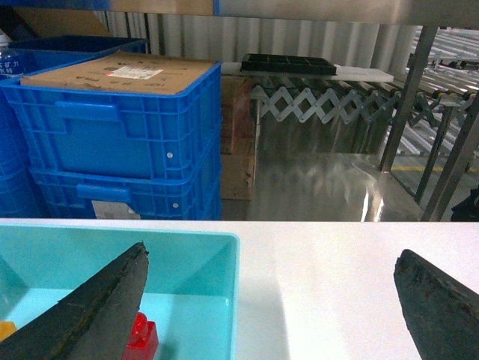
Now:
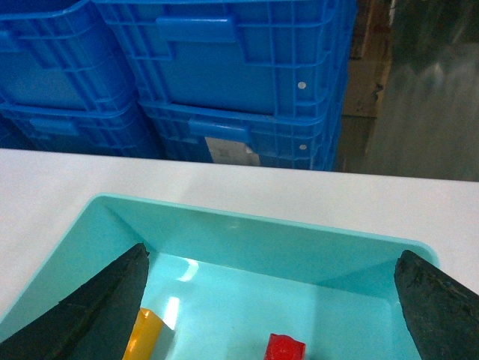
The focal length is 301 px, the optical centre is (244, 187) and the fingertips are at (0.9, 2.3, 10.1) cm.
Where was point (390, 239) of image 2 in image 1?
[212, 233]
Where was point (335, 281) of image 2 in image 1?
[186, 285]
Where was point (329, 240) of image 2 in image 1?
[173, 240]
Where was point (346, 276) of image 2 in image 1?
[192, 278]
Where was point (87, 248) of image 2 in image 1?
out of view
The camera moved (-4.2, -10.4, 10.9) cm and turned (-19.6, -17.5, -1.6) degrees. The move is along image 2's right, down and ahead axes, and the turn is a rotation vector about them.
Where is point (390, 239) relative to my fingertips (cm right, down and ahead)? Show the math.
In image 1: (212, 233)
Lens distortion: small
Without the rotation = (212, 233) rotated by (19.6, 17.5, 1.6) degrees = (306, 128)
Parallax in y = 128 - 239 = -111 px
Pixels from centre = 128 - 187 = -59 px
Depth = (focal length * move down - pixels from centre * move ahead) / parallax = (301 * (-10.4) - (-59) * 10.9) / (-111) = (-3130.4 - (-643.1)) / (-111) = -2487.3 / (-111) = 22.4 cm
Right of the camera = (x - centre x) * depth / focal length = (390 - 244) * 22.4 / 301 = 10.9 cm
Down from the camera = (y - centre y) * depth / focal length = (239 - 187) * 22.4 / 301 = 3.9 cm
Offset = (right, down, depth) - fingertips = (10.9, 3.9, 22.4) - (0.9, 2.3, 10.1) = (10.0, 1.6, 12.3) cm
Between the fingers? no
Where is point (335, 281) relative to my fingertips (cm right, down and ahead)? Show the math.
In image 1: (186, 285)
Lens distortion: small
Without the rotation = (186, 285) rotated by (19.6, 17.5, 1.6) degrees = (279, 177)
Parallax in y = 177 - 281 = -104 px
Pixels from centre = 177 - 187 = -10 px
Depth = (focal length * move down - pixels from centre * move ahead) / parallax = (301 * (-10.4) - (-10) * 10.9) / (-104) = (-3130.4 - (-109)) / (-104) = -3021.4 / (-104) = 29.1 cm
Right of the camera ≈ 8.9 cm
Down from the camera ≈ 9.2 cm
Offset = (right, down, depth) - fingertips = (8.9, 9.2, 29.1) - (0.9, 2.3, 10.1) = (8.0, 6.9, 19.0) cm
Between the fingers? no
